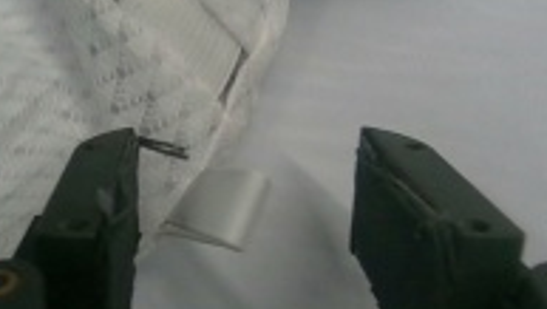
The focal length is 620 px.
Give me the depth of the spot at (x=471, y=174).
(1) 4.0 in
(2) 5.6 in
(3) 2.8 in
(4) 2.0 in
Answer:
2
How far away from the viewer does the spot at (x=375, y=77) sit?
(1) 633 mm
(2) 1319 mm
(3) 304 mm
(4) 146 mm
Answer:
4
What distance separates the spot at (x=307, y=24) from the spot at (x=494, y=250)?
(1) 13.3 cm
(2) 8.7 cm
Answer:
2
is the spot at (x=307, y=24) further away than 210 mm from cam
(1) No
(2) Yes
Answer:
1
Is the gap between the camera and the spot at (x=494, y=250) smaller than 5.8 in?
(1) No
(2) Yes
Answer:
2
